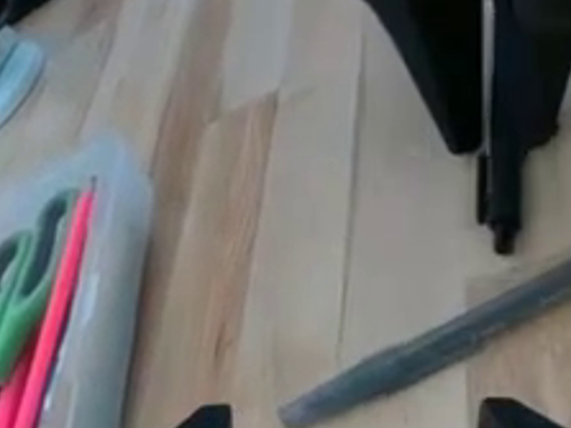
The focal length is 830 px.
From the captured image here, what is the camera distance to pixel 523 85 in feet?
0.832

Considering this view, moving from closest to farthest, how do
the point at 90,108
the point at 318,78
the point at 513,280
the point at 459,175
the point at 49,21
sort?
the point at 513,280, the point at 459,175, the point at 318,78, the point at 90,108, the point at 49,21

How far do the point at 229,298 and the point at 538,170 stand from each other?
12.3cm

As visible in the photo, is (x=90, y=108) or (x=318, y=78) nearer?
(x=318, y=78)

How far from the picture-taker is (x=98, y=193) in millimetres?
367

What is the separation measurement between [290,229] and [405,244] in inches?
2.29

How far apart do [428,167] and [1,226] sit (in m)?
0.230

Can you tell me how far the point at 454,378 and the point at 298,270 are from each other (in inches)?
3.41

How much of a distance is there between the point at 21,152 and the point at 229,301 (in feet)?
0.940

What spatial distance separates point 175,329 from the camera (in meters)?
0.322

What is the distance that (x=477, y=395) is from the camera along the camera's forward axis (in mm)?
221

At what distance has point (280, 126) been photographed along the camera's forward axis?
37.0 cm

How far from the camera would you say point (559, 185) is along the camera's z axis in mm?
251

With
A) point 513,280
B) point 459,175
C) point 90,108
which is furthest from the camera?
point 90,108

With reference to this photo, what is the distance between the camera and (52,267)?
358 millimetres

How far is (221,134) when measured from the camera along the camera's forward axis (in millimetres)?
399

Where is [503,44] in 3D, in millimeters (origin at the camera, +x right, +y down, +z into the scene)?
(65, -50, 252)

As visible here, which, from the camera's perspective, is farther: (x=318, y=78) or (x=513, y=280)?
(x=318, y=78)

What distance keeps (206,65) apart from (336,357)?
239 mm

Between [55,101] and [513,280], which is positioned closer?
[513,280]

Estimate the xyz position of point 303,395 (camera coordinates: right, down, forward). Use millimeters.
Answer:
(6, 57, 256)

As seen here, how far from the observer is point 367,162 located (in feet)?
1.036

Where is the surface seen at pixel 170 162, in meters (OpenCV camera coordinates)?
(-0.057, -0.024, 0.412)
